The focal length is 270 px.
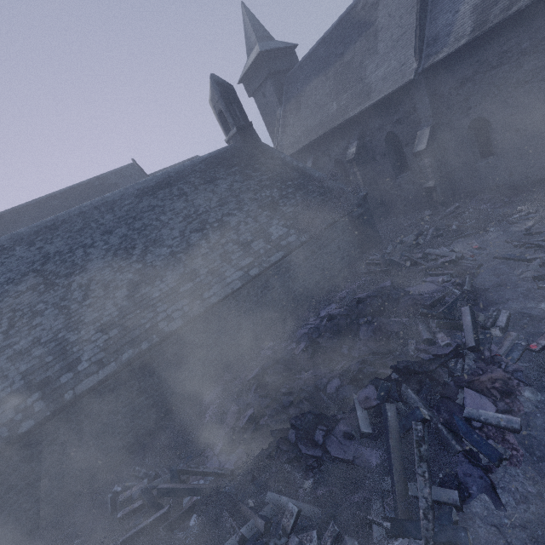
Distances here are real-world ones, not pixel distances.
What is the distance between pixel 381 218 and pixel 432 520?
55.2ft

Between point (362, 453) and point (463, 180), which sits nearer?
point (362, 453)

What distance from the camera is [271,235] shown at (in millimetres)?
12805

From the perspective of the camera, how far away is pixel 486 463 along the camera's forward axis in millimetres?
4680

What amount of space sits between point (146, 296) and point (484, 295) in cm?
1163

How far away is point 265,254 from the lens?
12.1 m

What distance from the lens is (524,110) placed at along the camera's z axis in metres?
11.4

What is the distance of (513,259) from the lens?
905cm

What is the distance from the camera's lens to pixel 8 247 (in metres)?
12.2

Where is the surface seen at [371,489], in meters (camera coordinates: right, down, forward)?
(1.84, 4.03, 5.07)

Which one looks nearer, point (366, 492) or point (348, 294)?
point (366, 492)

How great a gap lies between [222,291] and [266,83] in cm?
2186

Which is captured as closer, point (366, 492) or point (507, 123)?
point (366, 492)

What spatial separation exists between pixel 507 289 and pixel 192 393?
11090 mm

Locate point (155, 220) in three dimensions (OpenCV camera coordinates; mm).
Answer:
(-5677, -2539, 13211)

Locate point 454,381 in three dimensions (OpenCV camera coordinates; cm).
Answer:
(410, 247, 614)

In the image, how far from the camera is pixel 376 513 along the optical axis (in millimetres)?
4633

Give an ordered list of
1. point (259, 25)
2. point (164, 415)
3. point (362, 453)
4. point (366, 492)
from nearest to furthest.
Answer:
point (366, 492)
point (362, 453)
point (164, 415)
point (259, 25)

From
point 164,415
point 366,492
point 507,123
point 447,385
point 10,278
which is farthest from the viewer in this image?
point 507,123

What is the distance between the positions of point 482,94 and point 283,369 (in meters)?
14.6

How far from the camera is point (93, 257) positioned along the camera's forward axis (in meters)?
11.7

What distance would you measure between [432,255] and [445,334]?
3973mm

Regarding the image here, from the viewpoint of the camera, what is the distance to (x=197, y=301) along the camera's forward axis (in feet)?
34.5
